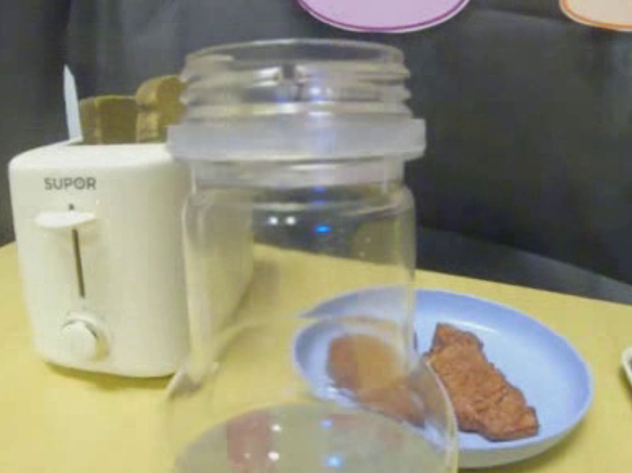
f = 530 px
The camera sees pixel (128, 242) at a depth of 0.31 meters.
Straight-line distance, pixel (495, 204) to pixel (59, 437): 0.57 meters.
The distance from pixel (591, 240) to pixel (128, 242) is 0.55 meters.
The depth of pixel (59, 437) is 0.27 meters.
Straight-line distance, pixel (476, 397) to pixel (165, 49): 0.71 meters.
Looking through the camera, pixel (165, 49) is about 0.75 meters away.
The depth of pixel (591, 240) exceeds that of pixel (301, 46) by 0.53 meters.
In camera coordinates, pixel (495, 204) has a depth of 0.65 meters.
